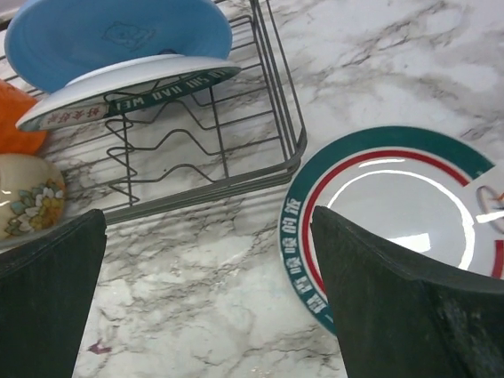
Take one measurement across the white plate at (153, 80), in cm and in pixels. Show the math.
Actual size ≈ 15.8 cm
Edge pixels: (26, 113), (226, 60)
Apparent size = √((226 − 26)² + (113 − 60)²) = 207 px
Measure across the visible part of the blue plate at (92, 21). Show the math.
Actual size ≈ 16.8 cm
Edge pixels: (5, 44), (214, 4)
Apparent size = √((214 − 5)² + (44 − 4)²) = 213 px
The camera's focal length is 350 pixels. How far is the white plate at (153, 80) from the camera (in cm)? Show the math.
Distance from the camera = focal length × actual size ÷ apparent size = 350 × 15.8 ÷ 207 = 26.7 cm
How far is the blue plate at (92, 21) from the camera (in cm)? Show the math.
Distance from the camera = focal length × actual size ÷ apparent size = 350 × 16.8 ÷ 213 = 27.6 cm
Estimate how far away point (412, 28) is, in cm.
36.8
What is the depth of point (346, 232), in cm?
11.2
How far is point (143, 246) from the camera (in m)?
0.374
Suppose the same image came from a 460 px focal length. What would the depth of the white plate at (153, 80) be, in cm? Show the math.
Distance from the camera = focal length × actual size ÷ apparent size = 460 × 15.8 ÷ 207 = 35.1 cm
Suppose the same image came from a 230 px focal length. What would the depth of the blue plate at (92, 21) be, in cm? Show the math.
Distance from the camera = focal length × actual size ÷ apparent size = 230 × 16.8 ÷ 213 = 18.1 cm
